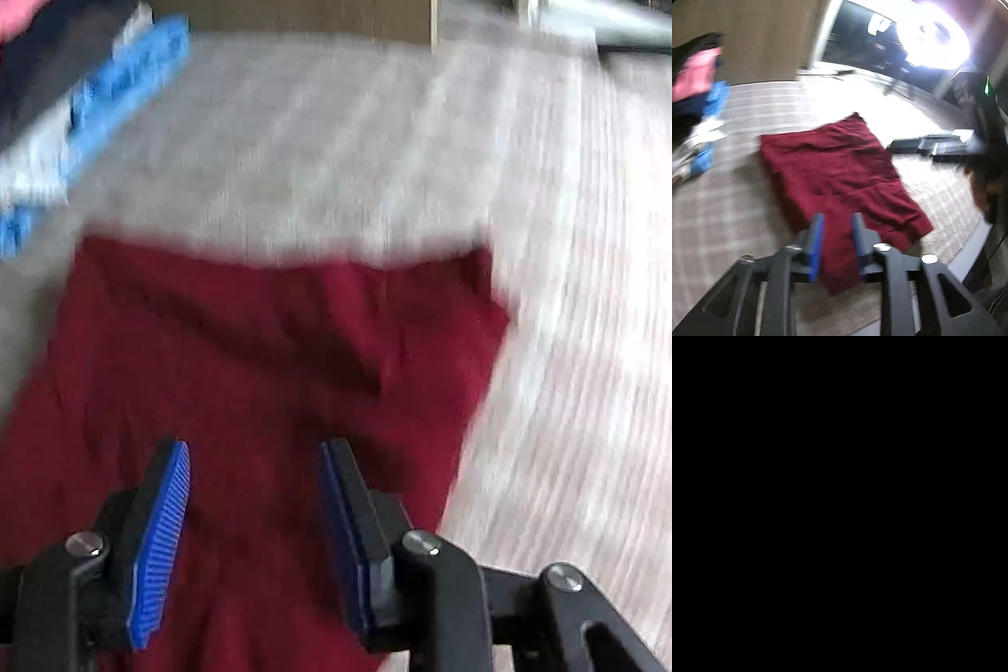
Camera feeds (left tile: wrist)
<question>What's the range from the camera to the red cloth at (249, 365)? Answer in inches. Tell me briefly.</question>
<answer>Estimated at 9.0 in.</answer>
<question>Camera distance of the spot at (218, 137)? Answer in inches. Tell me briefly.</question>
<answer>It's about 12.6 in away.</answer>
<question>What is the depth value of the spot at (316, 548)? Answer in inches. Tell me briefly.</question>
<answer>Approximately 7.3 in.</answer>
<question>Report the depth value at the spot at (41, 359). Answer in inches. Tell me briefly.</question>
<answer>It's 9.5 in away.</answer>
